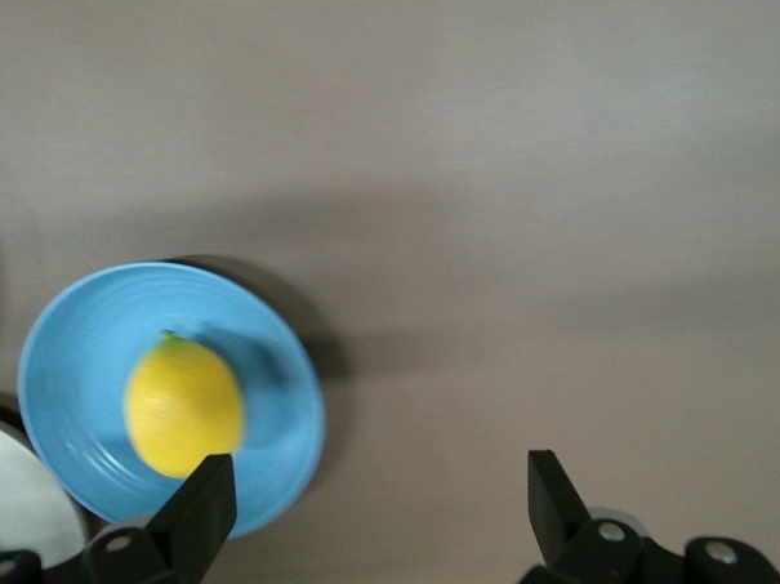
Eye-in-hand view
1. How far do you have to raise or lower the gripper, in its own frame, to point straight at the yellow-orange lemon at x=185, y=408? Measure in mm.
30 mm down
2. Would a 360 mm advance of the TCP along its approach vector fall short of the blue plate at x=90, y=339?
no
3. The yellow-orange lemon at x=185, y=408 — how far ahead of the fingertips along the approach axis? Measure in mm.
122 mm
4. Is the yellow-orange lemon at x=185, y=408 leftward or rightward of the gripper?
left
